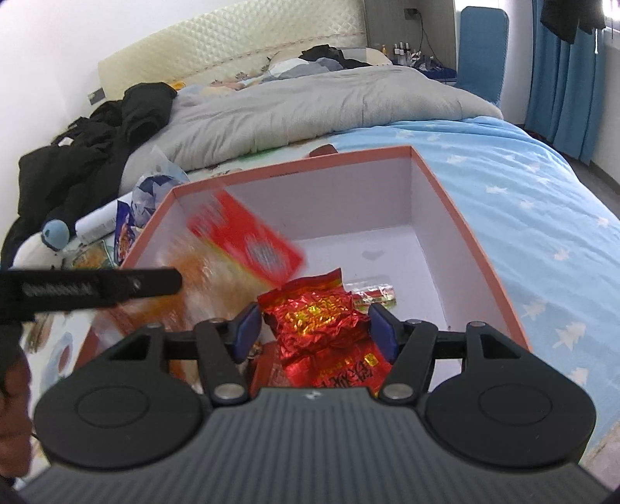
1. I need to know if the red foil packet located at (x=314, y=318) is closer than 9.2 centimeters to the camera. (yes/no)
No.
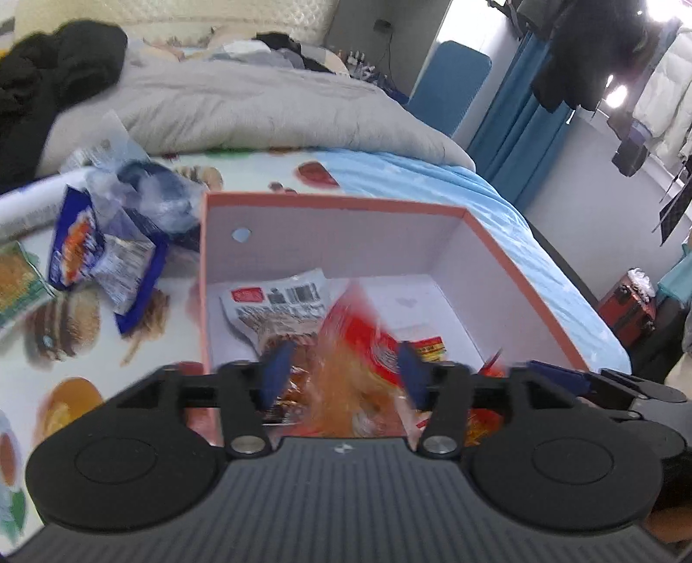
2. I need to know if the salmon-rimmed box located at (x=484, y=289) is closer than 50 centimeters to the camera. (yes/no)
Yes.
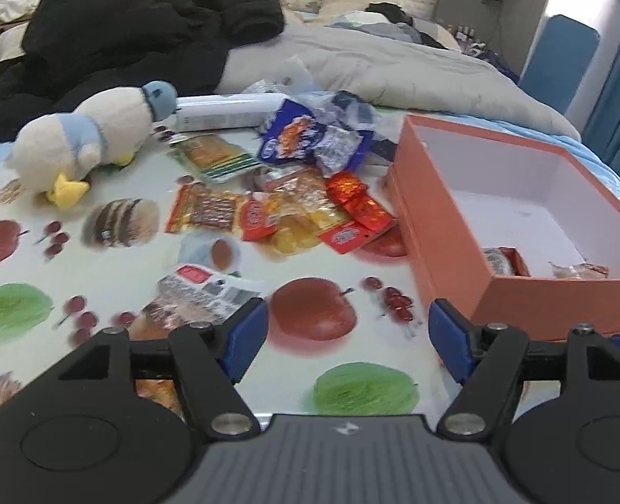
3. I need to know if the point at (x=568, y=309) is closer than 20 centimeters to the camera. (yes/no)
No.
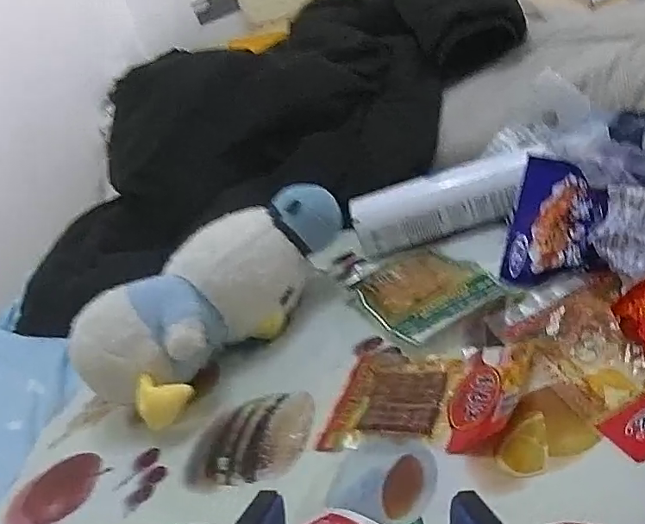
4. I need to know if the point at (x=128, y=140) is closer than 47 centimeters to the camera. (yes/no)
No.
